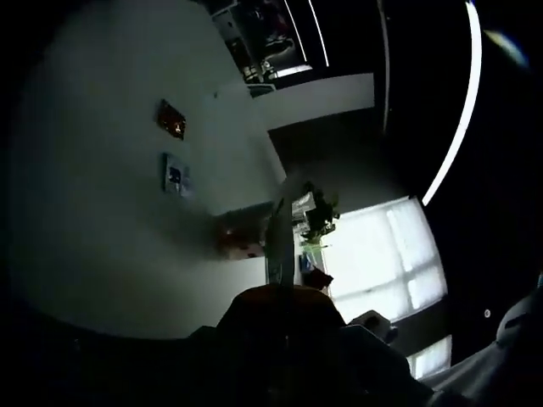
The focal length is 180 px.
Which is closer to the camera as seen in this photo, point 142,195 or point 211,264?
point 142,195

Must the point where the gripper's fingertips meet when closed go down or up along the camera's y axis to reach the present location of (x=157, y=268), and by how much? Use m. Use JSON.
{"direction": "down", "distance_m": 0.028}

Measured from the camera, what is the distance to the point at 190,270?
22.8 centimetres

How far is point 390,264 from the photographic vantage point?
2047 millimetres

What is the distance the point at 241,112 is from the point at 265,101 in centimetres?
223.5

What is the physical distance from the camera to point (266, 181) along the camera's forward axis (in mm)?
848

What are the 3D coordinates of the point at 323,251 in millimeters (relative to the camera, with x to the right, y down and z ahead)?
(704, 701, 2473)

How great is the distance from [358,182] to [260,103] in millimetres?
2059

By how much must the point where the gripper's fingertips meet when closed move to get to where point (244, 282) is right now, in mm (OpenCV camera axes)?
(-66, 130, 250)

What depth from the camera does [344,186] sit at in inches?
109.77

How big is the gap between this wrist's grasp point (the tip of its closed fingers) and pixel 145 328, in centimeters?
16.1

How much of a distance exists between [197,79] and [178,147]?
25.4 cm

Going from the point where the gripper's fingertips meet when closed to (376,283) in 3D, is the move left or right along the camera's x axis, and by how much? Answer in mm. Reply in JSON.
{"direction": "right", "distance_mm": 1385}

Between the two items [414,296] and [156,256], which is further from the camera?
[414,296]

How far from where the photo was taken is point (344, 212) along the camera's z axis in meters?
2.60

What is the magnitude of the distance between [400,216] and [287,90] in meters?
2.67

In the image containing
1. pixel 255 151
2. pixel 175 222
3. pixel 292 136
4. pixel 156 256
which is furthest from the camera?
pixel 292 136

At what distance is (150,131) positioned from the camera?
202 millimetres

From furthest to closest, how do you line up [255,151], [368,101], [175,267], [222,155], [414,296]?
[368,101] → [414,296] → [255,151] → [222,155] → [175,267]

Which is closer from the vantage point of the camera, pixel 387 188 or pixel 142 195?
pixel 142 195

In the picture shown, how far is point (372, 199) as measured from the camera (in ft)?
8.40

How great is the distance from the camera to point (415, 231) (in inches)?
83.70

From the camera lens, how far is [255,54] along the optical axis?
216.1 cm

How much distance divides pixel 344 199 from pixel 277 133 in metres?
1.97

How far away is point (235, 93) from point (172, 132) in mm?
551

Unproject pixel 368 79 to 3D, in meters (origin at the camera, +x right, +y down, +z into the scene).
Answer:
(1.590, -2.106, 2.197)

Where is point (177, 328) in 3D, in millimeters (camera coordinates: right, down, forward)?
(-124, 159, 161)
